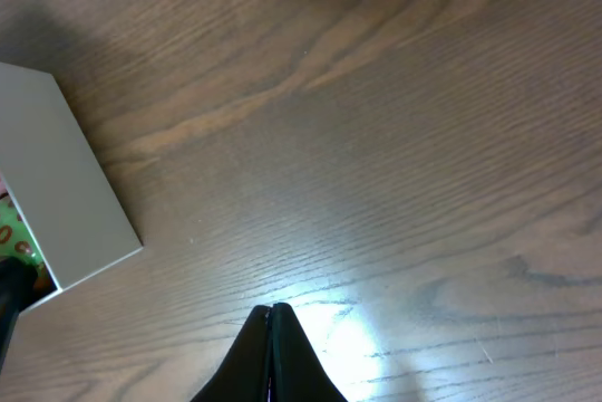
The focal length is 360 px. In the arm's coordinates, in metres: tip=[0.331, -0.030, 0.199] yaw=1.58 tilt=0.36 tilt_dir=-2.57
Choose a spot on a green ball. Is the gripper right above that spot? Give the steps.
Green ball: pixel (7, 240)
Where the gripper would land: (322, 210)
Error right in the picture ~ -0.224 m
Error up in the picture ~ -0.018 m
Picture right, in the arm's axes = (cos(yaw), sin(yaw)) = (cos(1.58), sin(1.58)) = (-0.009, 1.000)
Picture up, in the arm's axes = (-sin(yaw), cos(yaw)) = (-1.000, -0.009)
Move = error right * picture right + error up * picture up = -0.224 * (-0.009, 1.000) + (-0.018) * (-1.000, -0.009) = (0.020, -0.224) m
Goal = tip + move = (0.331, -0.030) + (0.020, -0.224) = (0.351, -0.254) m
Length of the move = sqrt(0.020**2 + (-0.224)**2) = 0.225 m
Lined up (within 0.02 m)? 0.225 >= 0.02, so no
